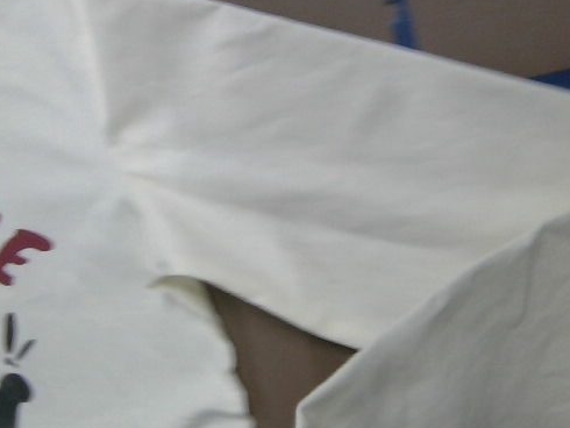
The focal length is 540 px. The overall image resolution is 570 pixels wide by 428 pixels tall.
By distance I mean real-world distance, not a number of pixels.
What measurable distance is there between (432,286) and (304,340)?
7.1cm

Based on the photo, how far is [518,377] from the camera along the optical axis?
0.723 feet

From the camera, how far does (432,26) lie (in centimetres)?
25.1

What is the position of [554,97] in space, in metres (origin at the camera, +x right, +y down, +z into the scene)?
(0.117, -0.051, 0.238)

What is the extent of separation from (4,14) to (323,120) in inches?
8.69

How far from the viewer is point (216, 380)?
0.30m

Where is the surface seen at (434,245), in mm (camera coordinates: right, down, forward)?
(70, 15, 260)

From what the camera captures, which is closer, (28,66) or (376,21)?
(376,21)

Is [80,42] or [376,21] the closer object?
[376,21]

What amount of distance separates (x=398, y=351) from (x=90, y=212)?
20.5 cm

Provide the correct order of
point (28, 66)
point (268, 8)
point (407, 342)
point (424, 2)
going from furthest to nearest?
point (28, 66), point (268, 8), point (424, 2), point (407, 342)

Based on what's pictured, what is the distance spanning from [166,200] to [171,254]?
0.100 feet

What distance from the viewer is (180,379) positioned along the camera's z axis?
12.09 inches

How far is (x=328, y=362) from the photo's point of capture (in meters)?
0.28

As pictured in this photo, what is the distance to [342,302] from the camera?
0.28 m

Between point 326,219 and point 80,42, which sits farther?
point 80,42

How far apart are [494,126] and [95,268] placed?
0.761 ft

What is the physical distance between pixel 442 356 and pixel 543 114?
117mm

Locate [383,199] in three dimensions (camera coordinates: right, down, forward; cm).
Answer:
(4.8, -0.7, 26.5)

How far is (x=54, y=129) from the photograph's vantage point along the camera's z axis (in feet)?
1.06

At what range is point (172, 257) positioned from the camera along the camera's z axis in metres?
0.30

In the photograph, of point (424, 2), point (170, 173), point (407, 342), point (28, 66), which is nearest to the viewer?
point (407, 342)

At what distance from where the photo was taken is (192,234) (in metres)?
0.30
